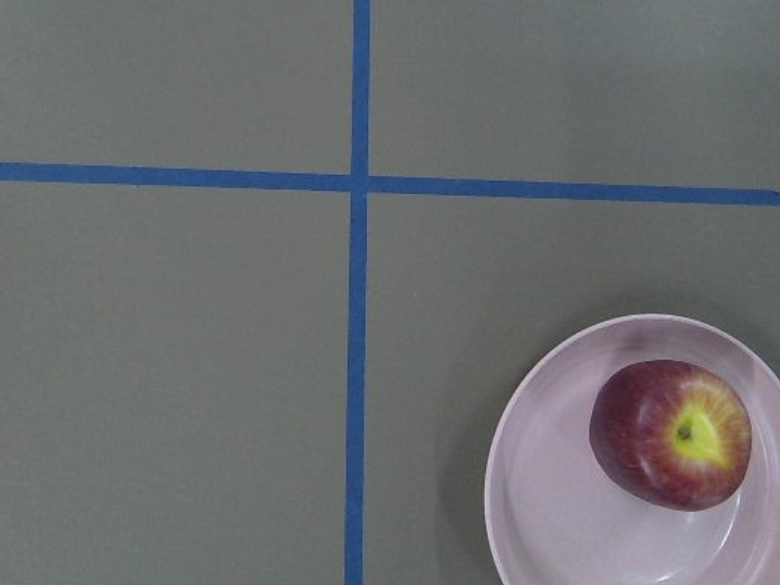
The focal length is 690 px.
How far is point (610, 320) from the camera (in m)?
0.396
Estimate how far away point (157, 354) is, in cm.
38.2
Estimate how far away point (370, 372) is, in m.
0.398
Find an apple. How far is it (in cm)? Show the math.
Location: (670, 430)
Edges: (649, 500), (694, 366)
Span in the image = √((694 - 649)² + (500 - 366)²) = 141 px
Real span ≈ 7.4 cm
Depth = focal length · real span / span in the image = 690 · 7.4 / 141 = 36.2 cm
